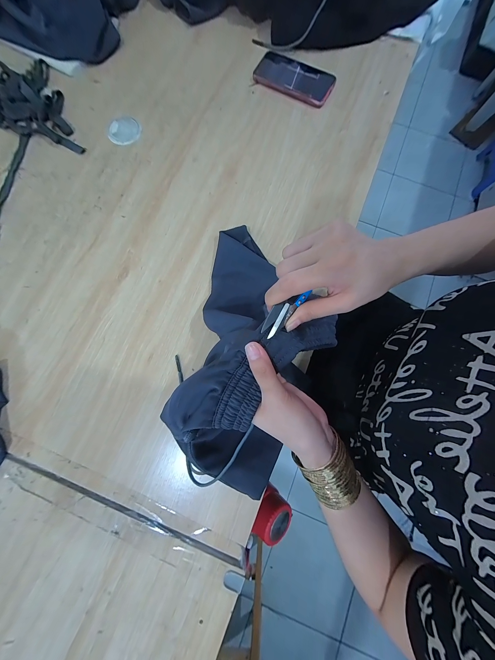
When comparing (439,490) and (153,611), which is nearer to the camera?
(439,490)

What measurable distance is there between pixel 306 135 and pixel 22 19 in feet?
2.073

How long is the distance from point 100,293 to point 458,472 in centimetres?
48.3

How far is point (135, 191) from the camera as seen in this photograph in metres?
0.404

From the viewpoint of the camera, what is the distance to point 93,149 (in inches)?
16.60

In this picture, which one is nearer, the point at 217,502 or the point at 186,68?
the point at 217,502

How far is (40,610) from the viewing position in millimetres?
293

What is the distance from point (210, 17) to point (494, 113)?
6.008ft

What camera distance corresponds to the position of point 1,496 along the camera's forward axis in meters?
0.310

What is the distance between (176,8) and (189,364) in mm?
791

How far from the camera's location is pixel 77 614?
0.951 ft

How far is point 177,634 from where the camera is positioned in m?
0.286

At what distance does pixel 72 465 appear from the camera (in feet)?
1.055

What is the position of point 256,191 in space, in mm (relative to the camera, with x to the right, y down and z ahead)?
(16, -266, 409)

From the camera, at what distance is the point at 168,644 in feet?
0.930

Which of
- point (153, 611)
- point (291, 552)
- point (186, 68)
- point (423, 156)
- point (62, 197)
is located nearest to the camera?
point (153, 611)

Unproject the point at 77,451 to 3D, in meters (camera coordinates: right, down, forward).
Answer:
(-0.261, 0.186, 0.326)

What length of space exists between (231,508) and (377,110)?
2.588 feet

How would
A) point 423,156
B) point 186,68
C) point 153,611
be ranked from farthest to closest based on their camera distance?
point 423,156 → point 186,68 → point 153,611

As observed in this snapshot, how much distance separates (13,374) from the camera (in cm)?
34.5

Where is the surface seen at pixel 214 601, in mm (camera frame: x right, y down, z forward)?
(-45, 373, 292)

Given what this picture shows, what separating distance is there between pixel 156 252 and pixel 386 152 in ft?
5.590

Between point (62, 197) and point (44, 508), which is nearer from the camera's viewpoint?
point (44, 508)
